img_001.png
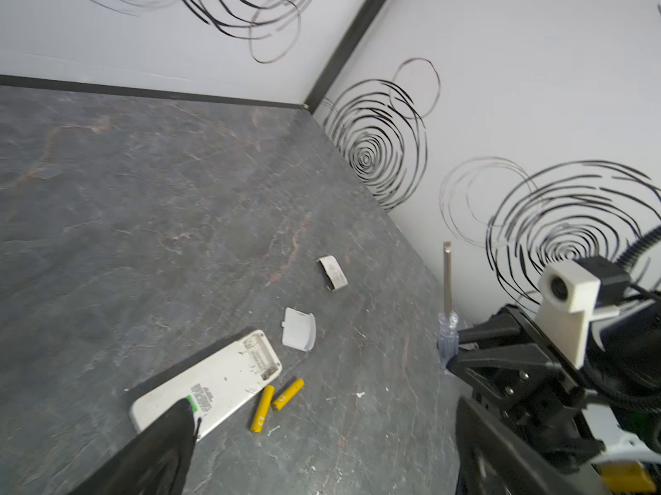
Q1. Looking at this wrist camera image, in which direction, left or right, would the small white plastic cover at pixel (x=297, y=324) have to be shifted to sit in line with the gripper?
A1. right

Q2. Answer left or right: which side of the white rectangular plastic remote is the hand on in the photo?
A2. right

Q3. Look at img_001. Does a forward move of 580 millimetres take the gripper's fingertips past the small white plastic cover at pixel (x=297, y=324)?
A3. yes

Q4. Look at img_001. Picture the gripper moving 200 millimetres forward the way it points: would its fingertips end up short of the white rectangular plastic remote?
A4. no

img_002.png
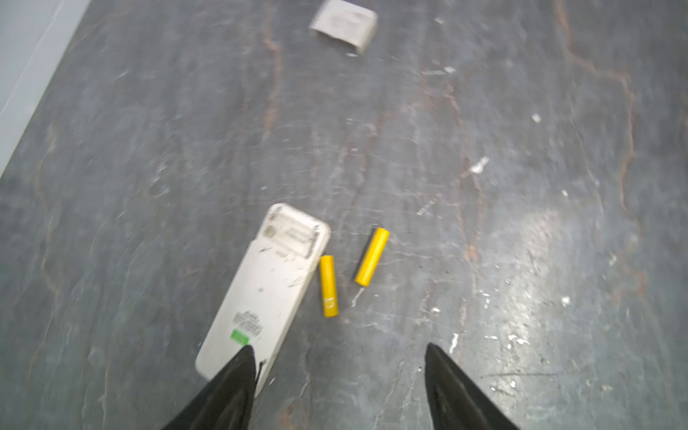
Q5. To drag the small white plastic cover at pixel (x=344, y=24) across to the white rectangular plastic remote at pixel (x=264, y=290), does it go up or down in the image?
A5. down

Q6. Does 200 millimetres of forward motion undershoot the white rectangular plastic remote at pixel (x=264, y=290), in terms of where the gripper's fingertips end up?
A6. no

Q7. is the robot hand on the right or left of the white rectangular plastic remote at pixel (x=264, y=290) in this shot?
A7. right

